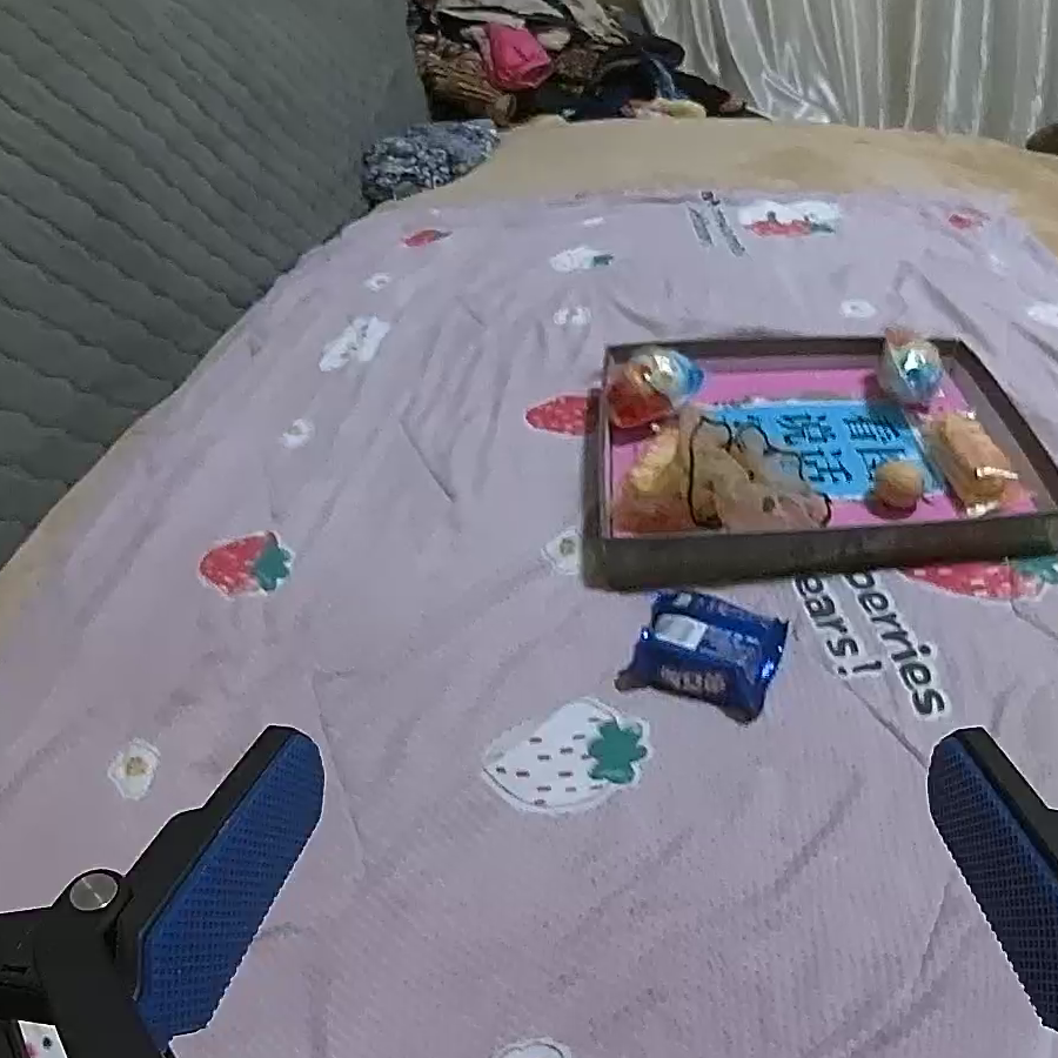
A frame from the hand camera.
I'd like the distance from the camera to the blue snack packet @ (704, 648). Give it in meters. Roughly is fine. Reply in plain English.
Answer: Along the camera's viewing axis, the blue snack packet @ (704, 648) is 0.34 meters out.
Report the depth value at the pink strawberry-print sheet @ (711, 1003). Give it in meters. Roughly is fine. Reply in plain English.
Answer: The distance between the lens and the pink strawberry-print sheet @ (711, 1003) is 0.23 meters.
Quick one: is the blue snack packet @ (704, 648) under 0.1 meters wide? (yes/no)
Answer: yes
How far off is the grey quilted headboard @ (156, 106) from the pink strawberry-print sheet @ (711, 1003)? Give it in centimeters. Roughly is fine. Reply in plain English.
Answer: The estimated distance from the grey quilted headboard @ (156, 106) to the pink strawberry-print sheet @ (711, 1003) is 98 centimeters.
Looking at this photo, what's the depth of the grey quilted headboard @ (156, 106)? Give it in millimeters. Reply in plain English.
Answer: The grey quilted headboard @ (156, 106) is at a depth of 623 millimeters.
